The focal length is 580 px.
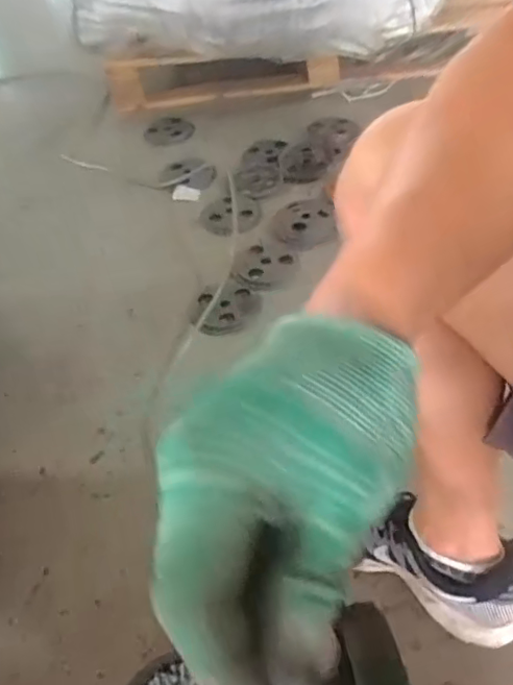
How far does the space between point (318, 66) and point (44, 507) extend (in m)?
1.230

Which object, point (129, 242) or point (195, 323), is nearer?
point (195, 323)

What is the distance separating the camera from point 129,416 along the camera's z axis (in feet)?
2.940

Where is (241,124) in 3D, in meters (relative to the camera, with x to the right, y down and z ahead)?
(-0.034, -0.528, 1.432)

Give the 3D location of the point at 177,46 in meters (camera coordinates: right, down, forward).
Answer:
(-0.177, -0.676, 1.363)

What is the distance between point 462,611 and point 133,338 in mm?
652

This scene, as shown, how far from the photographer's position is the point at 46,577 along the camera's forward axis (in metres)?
0.732

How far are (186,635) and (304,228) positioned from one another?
3.282 ft

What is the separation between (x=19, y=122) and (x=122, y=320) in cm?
70.4

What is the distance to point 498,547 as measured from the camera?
55.9 cm

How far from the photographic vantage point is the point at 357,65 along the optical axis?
4.819 ft

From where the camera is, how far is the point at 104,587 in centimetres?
71.5

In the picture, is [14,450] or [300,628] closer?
[300,628]

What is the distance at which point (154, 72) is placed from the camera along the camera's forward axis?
5.124 ft

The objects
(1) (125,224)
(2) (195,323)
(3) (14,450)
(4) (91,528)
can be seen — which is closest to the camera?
(4) (91,528)

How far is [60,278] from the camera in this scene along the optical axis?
3.743 feet

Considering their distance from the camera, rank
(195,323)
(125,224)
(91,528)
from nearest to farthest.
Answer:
(91,528) → (195,323) → (125,224)

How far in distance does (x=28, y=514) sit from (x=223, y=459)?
708 millimetres

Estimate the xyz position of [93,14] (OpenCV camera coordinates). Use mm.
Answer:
(-355, -720, 1321)

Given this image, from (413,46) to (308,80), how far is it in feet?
0.936

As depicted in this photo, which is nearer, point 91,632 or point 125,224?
point 91,632

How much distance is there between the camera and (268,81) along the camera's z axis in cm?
154.8

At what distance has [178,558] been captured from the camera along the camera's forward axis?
0.567 feet
